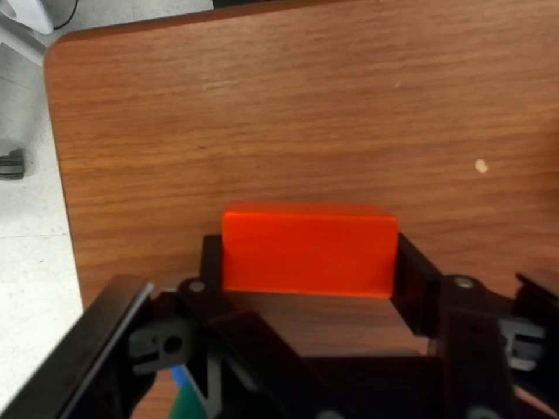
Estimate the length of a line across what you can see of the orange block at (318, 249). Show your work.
Real span ≈ 6.0 cm
Opposite edges: (222, 244), (396, 253)
Apparent span = √((396 − 222)² + (253 − 244)²) = 174 px
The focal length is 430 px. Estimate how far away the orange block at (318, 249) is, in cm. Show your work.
Distance = focal length × real span ÷ apparent span = 430 × 6.0 ÷ 174 = 14.8 cm
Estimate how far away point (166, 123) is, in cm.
19.0
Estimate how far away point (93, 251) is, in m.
0.21
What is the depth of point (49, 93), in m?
0.20
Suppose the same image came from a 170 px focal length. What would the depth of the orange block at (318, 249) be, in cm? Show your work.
Distance = focal length × real span ÷ apparent span = 170 × 6.0 ÷ 174 = 5.9 cm
